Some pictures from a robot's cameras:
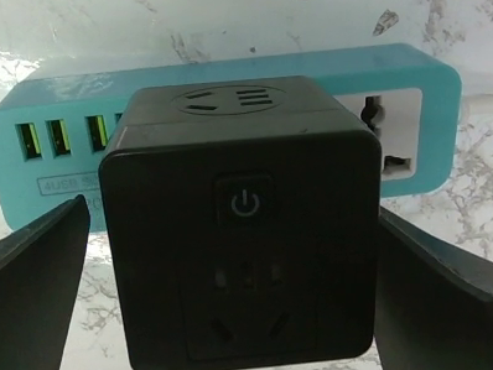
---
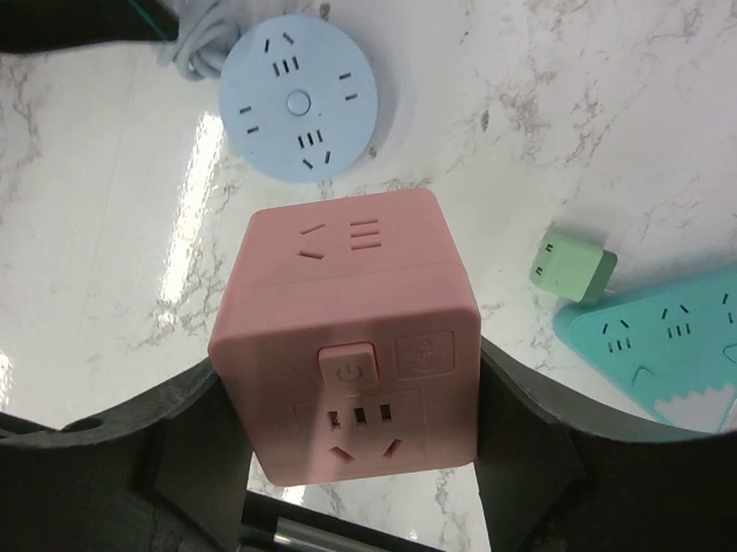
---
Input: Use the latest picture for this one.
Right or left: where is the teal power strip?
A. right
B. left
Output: A.
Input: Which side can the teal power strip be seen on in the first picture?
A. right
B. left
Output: B.
